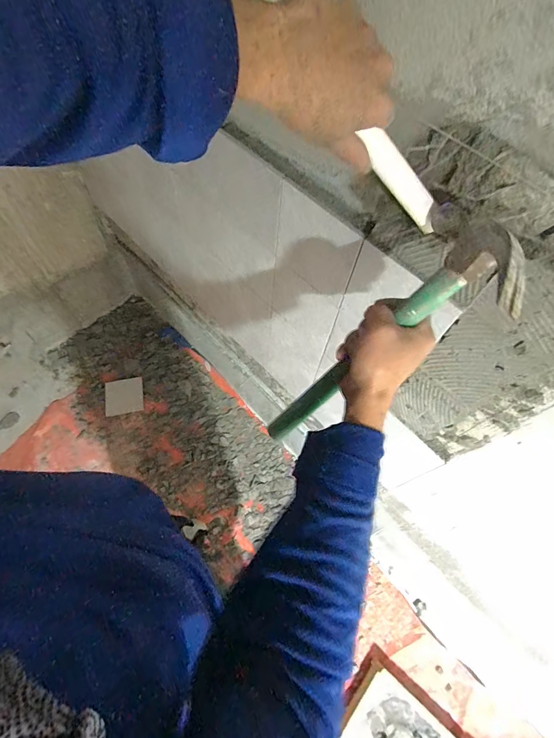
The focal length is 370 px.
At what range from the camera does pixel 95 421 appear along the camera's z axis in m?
1.483

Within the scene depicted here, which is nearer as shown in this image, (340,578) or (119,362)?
(340,578)

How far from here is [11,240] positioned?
4.081 ft

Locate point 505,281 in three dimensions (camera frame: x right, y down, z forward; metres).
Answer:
(0.176, -0.067, 0.284)

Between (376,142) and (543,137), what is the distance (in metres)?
0.130

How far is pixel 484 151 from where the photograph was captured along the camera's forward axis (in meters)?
0.330

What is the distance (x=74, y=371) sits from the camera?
157.8 cm

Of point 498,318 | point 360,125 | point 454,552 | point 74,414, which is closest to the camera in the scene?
point 360,125

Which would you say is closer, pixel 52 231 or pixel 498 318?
pixel 498 318

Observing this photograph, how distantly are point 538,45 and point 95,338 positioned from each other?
5.628ft

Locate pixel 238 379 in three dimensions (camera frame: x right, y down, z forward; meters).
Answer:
(-0.160, 0.045, 1.556)

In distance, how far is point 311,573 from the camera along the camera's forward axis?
0.298m

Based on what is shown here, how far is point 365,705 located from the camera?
3.571 feet

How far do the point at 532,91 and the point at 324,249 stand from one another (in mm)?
285

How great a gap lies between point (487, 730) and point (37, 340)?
212.1cm

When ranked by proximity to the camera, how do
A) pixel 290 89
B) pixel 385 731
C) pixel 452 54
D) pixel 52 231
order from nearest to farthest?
pixel 290 89
pixel 452 54
pixel 385 731
pixel 52 231

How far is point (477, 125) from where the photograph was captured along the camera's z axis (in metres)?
0.323

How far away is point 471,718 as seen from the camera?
113.5cm

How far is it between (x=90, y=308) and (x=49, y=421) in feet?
1.677

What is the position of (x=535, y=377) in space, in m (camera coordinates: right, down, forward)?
(0.296, 0.010, 0.423)

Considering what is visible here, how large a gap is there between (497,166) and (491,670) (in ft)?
4.907

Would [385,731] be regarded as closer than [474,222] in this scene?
No

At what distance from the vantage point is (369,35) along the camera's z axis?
249 mm
